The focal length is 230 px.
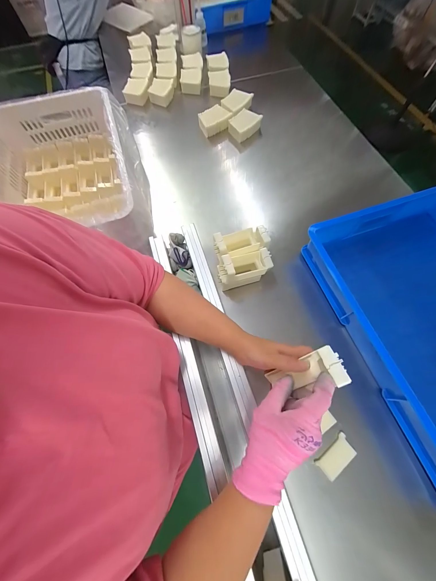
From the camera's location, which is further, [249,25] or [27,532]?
[249,25]

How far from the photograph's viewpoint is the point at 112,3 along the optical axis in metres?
1.219

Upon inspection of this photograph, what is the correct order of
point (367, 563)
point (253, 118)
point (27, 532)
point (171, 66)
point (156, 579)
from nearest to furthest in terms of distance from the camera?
1. point (27, 532)
2. point (156, 579)
3. point (367, 563)
4. point (253, 118)
5. point (171, 66)

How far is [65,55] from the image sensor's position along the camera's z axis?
3.989ft

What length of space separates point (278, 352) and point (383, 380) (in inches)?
12.84

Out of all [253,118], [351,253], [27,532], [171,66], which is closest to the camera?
[27,532]

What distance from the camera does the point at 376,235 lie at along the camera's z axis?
0.613m

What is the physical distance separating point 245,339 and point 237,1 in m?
1.814

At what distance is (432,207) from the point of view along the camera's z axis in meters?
0.594

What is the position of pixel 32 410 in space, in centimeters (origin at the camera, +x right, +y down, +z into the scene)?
(-13.8, 8.9, 16.9)

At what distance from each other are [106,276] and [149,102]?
992mm

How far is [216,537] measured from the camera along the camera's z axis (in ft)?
0.814

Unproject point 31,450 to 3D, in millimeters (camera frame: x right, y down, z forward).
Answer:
(-134, 115, 163)

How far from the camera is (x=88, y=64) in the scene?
4.103 feet

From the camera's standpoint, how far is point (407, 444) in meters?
0.451

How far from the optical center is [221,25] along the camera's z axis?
1.111 m

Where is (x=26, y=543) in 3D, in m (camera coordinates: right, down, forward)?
(-0.118, 0.157, 0.140)

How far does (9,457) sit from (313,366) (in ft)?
1.047

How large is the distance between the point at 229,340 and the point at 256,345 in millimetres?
39

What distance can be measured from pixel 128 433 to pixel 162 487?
7.1cm

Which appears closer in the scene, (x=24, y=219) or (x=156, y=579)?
(x=24, y=219)

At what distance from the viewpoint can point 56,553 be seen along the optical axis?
147 mm

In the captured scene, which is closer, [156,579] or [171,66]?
[156,579]
